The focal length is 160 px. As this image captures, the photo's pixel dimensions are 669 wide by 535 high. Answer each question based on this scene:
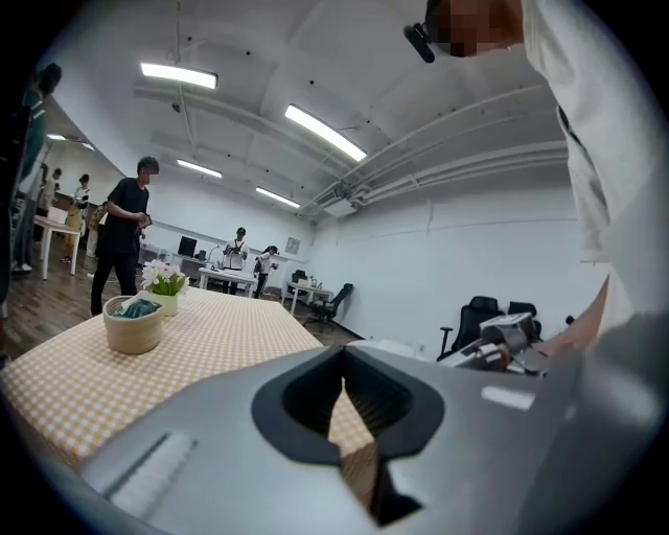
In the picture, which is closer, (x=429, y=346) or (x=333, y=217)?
(x=429, y=346)

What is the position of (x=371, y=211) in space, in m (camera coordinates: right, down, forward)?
(0.775, -1.288, 3.487)

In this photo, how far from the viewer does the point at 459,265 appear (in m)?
1.812

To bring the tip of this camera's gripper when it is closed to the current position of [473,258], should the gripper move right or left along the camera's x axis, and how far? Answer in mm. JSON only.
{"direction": "right", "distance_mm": 1739}

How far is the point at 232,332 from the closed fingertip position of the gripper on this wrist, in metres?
0.576

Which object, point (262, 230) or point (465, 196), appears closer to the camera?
point (465, 196)

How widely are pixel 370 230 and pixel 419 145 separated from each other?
1.902 m

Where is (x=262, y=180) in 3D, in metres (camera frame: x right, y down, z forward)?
(-2.066, -2.404, 3.793)

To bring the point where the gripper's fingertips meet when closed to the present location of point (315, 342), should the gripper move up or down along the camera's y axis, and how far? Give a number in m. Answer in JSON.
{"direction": "down", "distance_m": 0.260}

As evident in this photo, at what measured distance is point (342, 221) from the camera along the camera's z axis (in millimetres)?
4406

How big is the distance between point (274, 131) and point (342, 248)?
9.863 ft

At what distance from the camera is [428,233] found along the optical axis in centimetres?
229.3

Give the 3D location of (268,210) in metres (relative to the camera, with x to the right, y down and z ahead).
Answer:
(-2.267, -1.847, 4.725)

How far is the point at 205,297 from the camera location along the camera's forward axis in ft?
2.547

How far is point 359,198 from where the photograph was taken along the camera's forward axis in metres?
3.168

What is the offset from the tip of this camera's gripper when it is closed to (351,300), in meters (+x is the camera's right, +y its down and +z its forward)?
(0.288, 0.661, 3.231)

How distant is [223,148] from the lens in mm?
2692

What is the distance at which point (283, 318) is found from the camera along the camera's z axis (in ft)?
2.795

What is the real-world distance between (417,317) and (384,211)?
2194 mm

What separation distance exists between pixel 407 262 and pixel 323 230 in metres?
3.365

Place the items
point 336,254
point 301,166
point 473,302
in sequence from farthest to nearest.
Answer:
point 336,254 → point 301,166 → point 473,302

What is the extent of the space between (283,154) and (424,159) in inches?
111.16

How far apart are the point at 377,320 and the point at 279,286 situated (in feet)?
11.870

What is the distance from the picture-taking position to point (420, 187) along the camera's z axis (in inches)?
84.22

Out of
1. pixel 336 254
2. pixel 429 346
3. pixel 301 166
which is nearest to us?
pixel 429 346

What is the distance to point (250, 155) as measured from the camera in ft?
9.548
